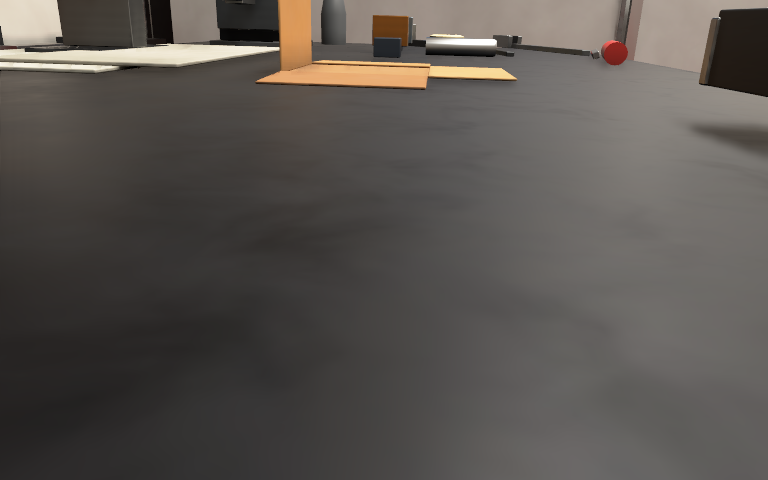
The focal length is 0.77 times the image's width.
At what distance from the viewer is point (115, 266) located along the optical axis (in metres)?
0.15

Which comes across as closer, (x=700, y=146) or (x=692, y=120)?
(x=700, y=146)

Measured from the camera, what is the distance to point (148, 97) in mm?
473

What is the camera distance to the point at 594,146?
32.5 cm

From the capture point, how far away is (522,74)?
80.6 centimetres

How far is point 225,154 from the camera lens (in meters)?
0.28

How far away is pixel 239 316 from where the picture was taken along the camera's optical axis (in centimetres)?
12.8

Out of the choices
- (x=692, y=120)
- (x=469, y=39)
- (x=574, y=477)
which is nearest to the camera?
(x=574, y=477)

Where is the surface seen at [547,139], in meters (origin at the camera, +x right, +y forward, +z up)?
(0.094, 0.342, 0.058)

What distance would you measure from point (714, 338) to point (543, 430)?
0.05 meters

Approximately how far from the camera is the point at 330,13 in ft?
5.35

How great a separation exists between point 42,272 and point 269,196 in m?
0.09

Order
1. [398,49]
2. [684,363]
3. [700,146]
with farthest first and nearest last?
1. [398,49]
2. [700,146]
3. [684,363]

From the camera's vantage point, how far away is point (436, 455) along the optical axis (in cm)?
8.9

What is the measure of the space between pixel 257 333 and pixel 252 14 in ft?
4.27

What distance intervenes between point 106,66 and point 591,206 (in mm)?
631

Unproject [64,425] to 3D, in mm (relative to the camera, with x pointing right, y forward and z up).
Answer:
(-50, 93, -29)

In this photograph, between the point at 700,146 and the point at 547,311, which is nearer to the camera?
the point at 547,311

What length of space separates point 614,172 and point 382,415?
20.8 centimetres

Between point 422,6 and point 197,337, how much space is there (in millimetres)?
2933

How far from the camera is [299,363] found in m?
0.11

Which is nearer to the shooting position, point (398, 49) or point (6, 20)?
point (398, 49)

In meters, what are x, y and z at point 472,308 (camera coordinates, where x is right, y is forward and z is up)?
(0.020, 0.135, -0.016)
